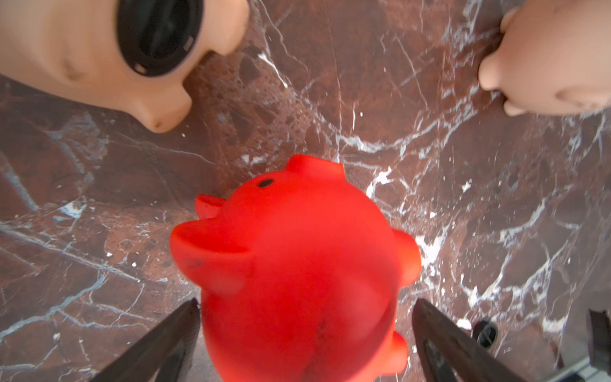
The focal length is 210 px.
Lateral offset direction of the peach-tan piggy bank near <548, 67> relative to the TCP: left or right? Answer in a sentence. The lateral correction needed for the peach-tan piggy bank near <548, 67> is to the right.
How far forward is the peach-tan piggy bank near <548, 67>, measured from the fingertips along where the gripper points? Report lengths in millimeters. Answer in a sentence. Counting only the direction the gripper points, the peach-tan piggy bank near <548, 67> is ahead of the jaw tips by 123 mm.
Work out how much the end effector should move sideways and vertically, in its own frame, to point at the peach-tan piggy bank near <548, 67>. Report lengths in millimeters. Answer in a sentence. In the end effector's frame, pointing the fingers straight at the peach-tan piggy bank near <548, 67> calls for a shift of 187 mm right and 93 mm up.
